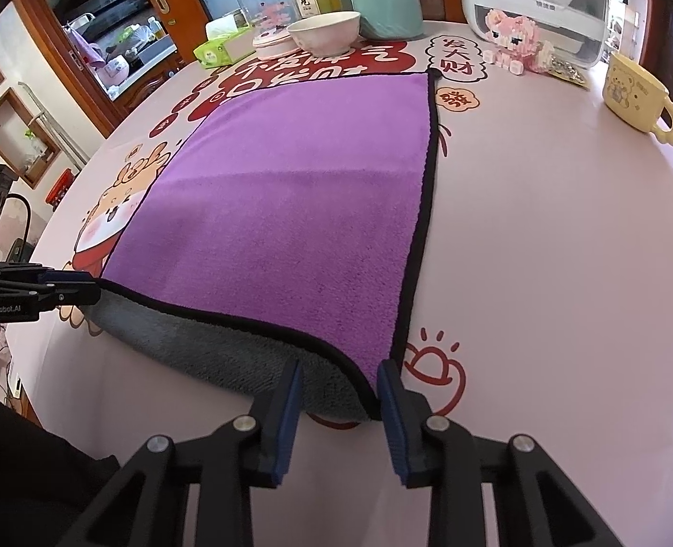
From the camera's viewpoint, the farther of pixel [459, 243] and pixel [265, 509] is pixel [459, 243].
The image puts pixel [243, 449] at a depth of 2.5 inches.
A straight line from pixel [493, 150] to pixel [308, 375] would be 8.5 inches long.
